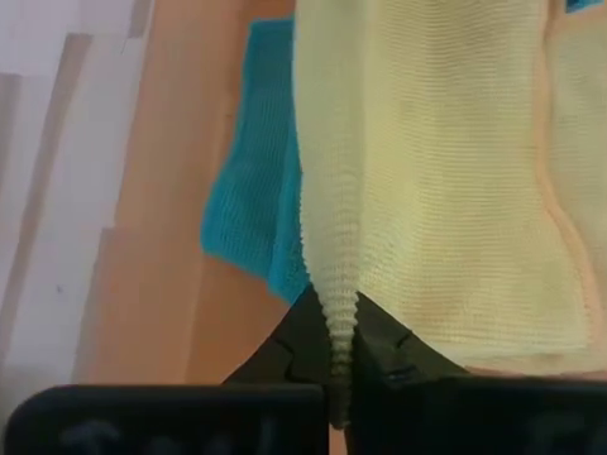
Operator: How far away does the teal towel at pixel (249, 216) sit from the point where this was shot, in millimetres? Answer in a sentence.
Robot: The teal towel at pixel (249, 216) is at a depth of 171 millimetres.
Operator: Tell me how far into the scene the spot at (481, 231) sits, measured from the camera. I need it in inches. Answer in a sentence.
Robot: The range from the camera to the spot at (481, 231) is 6.1 inches.
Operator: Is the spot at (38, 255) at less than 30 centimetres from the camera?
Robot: yes
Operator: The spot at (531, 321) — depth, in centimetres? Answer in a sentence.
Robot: In camera coordinates, the spot at (531, 321) has a depth of 14.5 centimetres.
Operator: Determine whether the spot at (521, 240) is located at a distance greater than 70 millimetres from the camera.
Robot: yes
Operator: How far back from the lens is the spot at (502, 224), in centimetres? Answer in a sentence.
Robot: The distance from the camera to the spot at (502, 224) is 15.5 centimetres.
